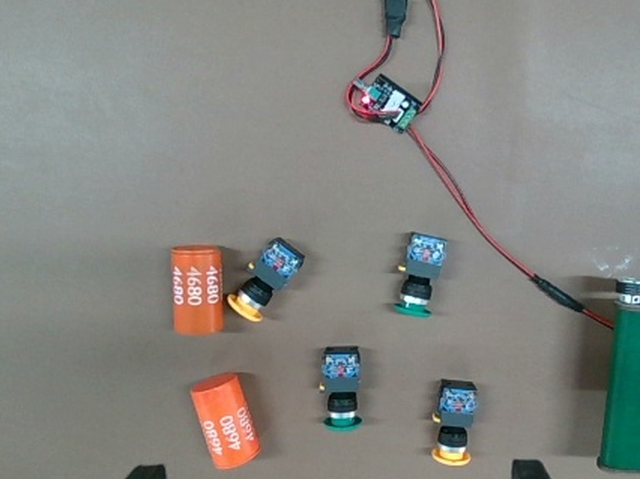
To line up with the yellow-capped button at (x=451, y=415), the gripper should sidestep right.
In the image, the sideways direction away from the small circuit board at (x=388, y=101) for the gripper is left.
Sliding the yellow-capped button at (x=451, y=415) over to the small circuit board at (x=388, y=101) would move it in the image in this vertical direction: up.
